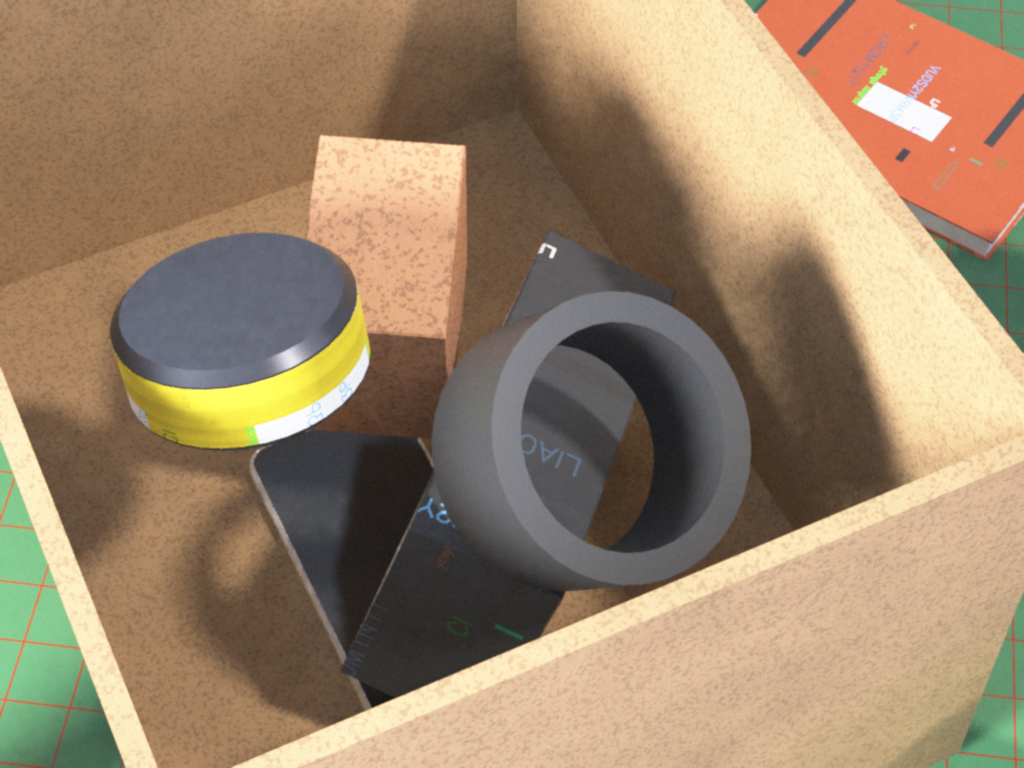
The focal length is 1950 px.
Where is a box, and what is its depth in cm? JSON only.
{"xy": [396, 270], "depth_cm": 71.5}
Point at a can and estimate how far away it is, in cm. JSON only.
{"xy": [241, 341], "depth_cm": 64.0}
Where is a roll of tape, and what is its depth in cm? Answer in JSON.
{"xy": [677, 416], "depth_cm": 67.8}
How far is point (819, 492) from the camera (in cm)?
78.8
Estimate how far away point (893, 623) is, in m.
0.640
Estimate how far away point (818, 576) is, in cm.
58.6
